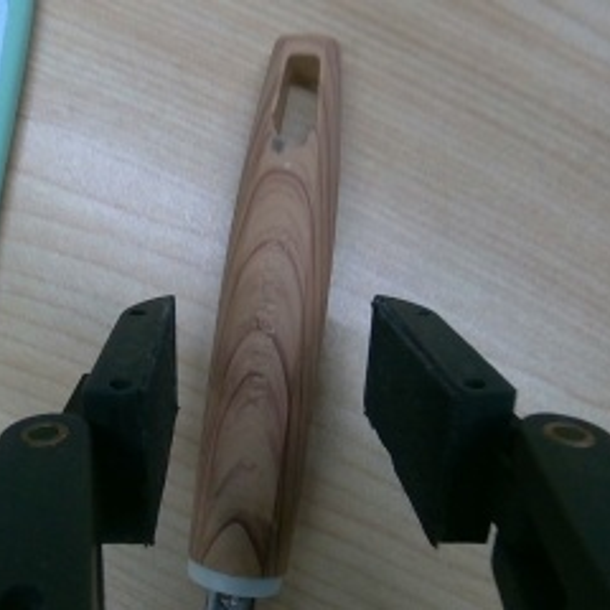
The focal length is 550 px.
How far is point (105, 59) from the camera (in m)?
0.138
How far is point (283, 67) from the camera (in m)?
0.128
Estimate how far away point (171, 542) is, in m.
0.131
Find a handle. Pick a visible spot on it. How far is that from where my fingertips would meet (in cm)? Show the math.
Where the fingertips would meet: pixel (271, 337), depth: about 11.2 cm
Handle: pixel (275, 280), depth: about 11.6 cm
Ahead = object depth - fingertip depth = 11.6 - 11.2 = 0.4 cm
Right of the fingertips: about 0.1 cm
Down from the fingertips: about -1.2 cm
Total distance = sqrt(ahead^2 + right^2 + down^2) = sqrt(0.4^2 + 0.1^2 + (-1.2)^2) = 1.3 cm
